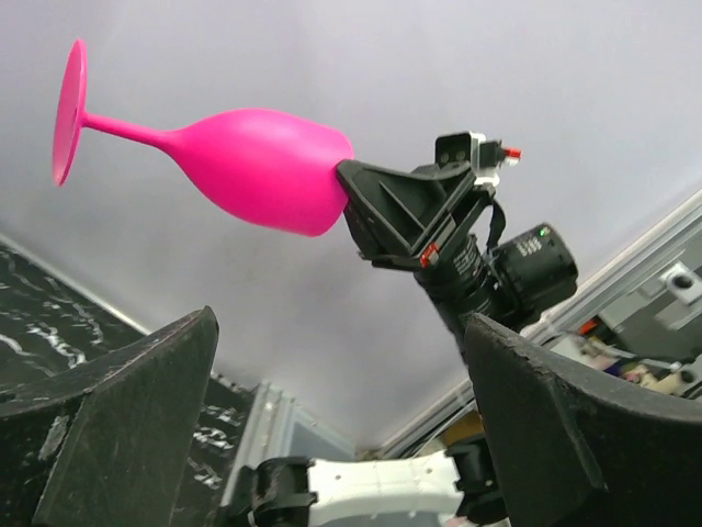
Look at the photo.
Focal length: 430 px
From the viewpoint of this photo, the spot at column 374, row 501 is 51.1 cm away.
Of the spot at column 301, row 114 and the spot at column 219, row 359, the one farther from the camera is the spot at column 219, row 359.
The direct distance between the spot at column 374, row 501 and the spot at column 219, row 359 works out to 40.5 cm.
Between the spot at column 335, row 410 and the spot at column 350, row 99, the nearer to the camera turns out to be the spot at column 350, row 99.
